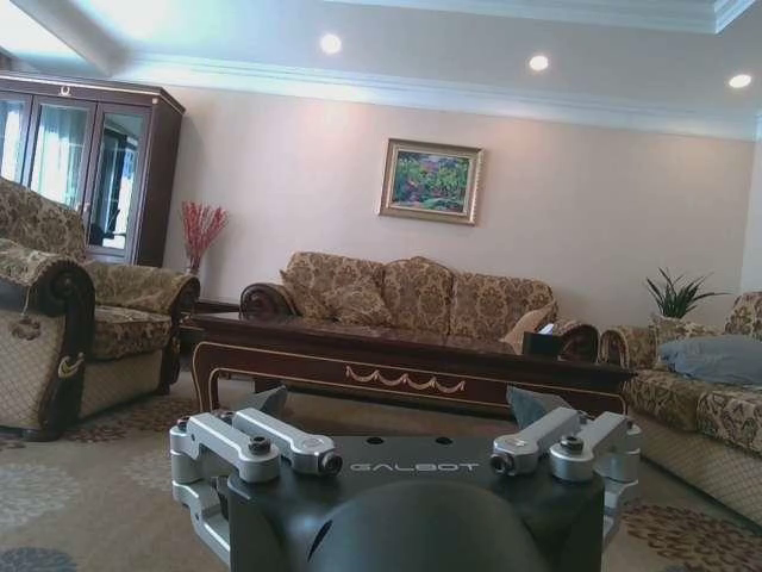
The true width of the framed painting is 78.6 cm.
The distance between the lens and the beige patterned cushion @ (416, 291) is 355.5 cm.
